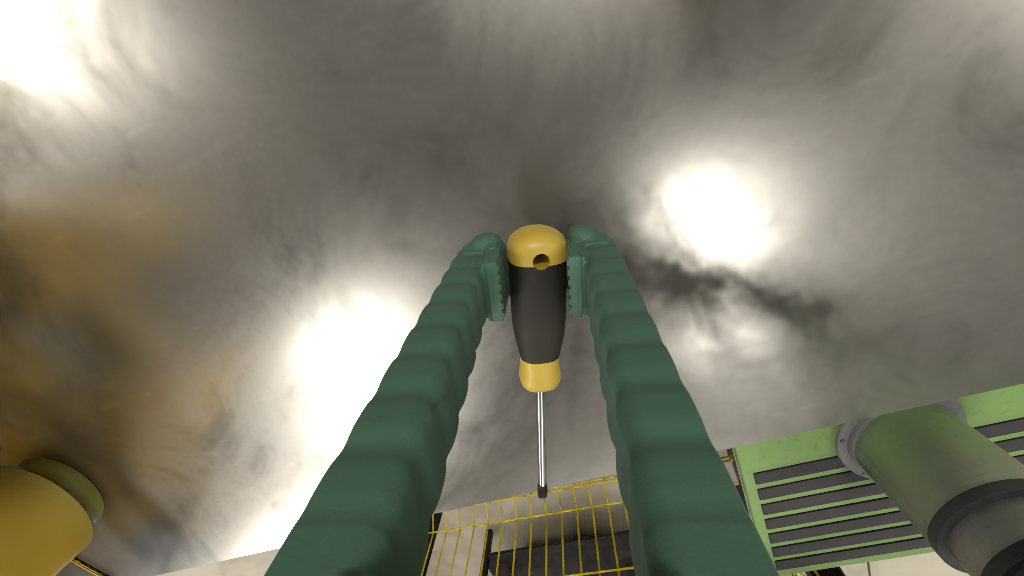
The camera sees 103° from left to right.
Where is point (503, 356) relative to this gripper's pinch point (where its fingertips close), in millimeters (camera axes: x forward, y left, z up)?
(80, 20, -65)

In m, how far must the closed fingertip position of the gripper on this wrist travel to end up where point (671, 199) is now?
0.101

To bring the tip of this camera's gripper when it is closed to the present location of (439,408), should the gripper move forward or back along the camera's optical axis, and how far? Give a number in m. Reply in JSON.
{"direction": "back", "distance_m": 0.119}

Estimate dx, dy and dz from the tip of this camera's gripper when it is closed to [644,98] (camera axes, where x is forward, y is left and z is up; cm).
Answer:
(0.5, -6.3, 9.8)

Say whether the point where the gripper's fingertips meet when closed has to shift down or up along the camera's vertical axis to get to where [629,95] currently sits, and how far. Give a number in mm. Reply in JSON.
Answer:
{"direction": "up", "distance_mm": 100}

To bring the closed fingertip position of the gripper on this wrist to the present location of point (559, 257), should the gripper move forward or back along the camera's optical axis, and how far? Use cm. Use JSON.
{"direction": "back", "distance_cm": 2.0}

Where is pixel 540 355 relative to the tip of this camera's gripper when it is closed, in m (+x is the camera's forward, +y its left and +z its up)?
(0.007, -0.003, -0.052)

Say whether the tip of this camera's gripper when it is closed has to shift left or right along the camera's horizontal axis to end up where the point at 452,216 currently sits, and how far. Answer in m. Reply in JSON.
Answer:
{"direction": "left", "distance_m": 0.054}

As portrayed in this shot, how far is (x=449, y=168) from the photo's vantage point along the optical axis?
263mm

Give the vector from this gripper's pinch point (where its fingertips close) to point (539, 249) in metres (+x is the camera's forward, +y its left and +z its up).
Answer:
(-0.024, 0.000, 0.008)

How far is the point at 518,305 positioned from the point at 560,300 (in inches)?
0.92

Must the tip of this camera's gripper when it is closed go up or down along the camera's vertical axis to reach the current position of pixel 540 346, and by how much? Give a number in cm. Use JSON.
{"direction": "down", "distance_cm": 4.6}

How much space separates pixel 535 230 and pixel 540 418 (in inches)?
5.18

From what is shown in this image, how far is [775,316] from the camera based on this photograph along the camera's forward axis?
28.3 centimetres

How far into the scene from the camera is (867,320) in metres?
0.278

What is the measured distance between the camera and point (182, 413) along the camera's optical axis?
1.191 feet

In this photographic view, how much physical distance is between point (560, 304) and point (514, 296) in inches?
1.02

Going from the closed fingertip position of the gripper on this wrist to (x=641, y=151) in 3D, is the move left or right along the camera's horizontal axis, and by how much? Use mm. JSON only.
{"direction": "right", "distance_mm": 65}

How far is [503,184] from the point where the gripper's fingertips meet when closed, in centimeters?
6.5

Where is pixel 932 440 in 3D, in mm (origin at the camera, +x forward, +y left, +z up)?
(599, -616, -223)
